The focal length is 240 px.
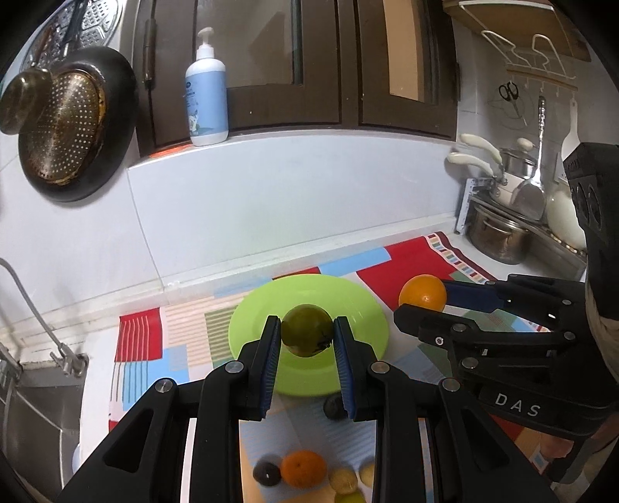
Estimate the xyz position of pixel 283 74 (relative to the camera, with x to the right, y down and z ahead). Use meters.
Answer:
(-0.042, -0.339, 0.327)

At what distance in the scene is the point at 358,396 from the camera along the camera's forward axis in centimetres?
6.8

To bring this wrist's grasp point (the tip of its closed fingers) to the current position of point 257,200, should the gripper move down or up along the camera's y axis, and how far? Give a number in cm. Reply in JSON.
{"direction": "up", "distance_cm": 13.0}

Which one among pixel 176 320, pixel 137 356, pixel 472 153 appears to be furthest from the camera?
pixel 472 153

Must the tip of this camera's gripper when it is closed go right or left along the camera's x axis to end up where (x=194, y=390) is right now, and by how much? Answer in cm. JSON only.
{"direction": "left", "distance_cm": 3.9}

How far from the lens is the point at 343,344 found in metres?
0.10

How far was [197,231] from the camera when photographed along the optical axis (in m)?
0.34

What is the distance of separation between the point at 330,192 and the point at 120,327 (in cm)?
43.3

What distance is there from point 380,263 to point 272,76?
16.26 inches

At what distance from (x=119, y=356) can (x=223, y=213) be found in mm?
282

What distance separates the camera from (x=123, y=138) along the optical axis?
0.20 metres

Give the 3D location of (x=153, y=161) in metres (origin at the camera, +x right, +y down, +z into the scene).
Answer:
(-0.210, -0.139, 0.254)

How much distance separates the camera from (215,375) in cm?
7.1

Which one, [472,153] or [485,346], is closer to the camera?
[485,346]

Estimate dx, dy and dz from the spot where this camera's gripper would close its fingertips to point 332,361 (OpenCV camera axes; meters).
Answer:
(0.033, 0.090, 0.150)

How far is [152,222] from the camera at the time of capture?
29.6 cm

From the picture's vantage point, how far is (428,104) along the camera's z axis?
17.32 inches

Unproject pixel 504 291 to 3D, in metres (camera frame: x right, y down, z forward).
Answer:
(0.128, 0.019, 0.113)

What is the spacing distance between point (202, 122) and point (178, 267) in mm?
229

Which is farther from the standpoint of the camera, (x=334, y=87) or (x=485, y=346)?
(x=334, y=87)

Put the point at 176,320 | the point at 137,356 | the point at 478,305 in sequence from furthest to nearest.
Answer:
the point at 176,320, the point at 137,356, the point at 478,305

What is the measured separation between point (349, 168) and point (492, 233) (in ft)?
1.31

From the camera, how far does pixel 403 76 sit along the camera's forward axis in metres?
0.39

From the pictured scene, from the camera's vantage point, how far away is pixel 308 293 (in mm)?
383

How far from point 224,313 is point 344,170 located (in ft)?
1.01

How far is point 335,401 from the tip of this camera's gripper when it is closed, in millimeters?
143
